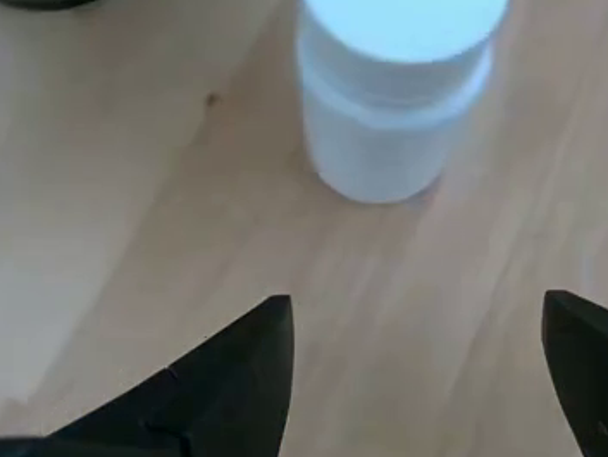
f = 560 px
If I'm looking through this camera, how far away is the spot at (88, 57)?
17 cm
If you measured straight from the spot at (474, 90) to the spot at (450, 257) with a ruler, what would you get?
6 cm
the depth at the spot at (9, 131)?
16 cm
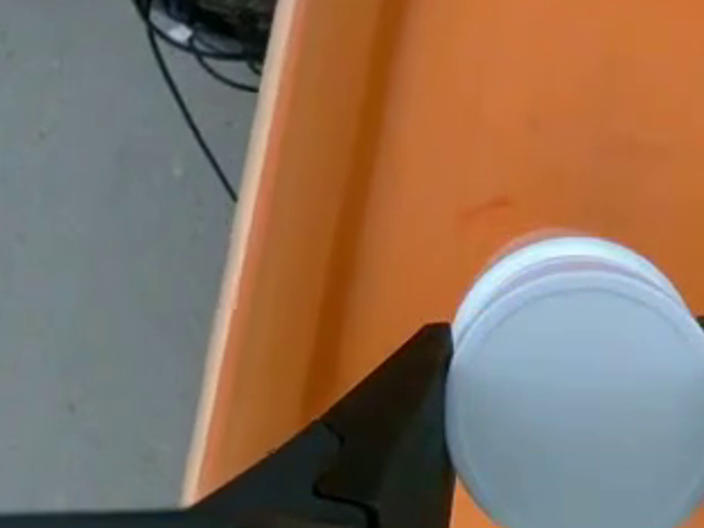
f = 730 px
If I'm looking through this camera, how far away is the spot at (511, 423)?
9 cm
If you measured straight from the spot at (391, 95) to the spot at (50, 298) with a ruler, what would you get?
102 cm
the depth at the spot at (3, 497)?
116 cm
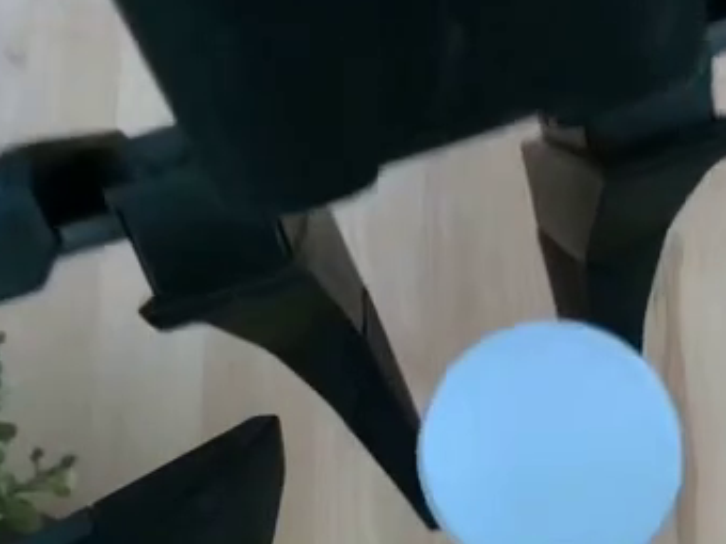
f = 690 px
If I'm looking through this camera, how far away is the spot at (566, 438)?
9 cm
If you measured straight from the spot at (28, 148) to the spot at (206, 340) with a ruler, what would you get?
19 cm
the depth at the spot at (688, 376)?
26 cm
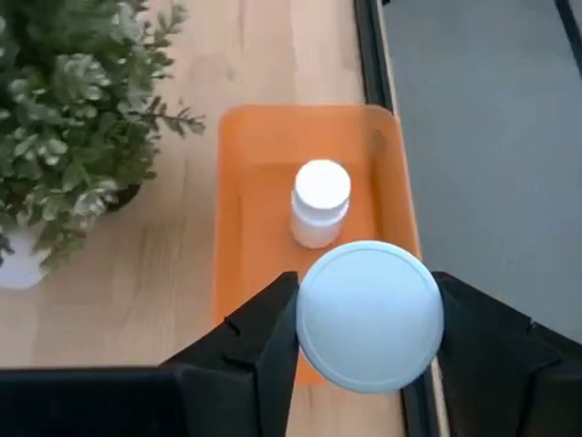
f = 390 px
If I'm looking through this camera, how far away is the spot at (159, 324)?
29 cm
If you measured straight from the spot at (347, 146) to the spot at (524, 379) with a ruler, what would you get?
28 cm
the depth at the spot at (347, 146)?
32 cm
